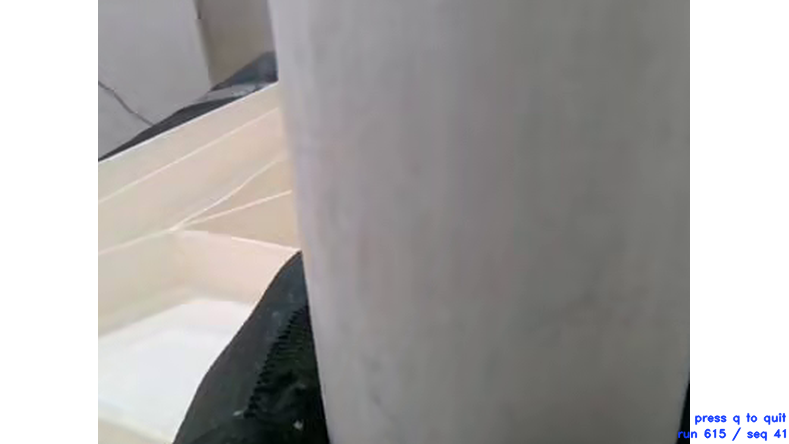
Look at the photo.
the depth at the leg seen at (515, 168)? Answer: 5.2 centimeters
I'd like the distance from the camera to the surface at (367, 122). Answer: 5.4 centimeters
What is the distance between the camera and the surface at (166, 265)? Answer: 27.6 centimeters
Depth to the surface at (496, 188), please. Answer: 5.3 centimeters
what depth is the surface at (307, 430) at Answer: 6.2 centimeters
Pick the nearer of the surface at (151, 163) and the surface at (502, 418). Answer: the surface at (502, 418)
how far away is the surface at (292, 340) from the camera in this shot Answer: 6.9 centimeters
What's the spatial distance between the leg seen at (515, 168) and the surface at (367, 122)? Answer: 1.4 centimeters
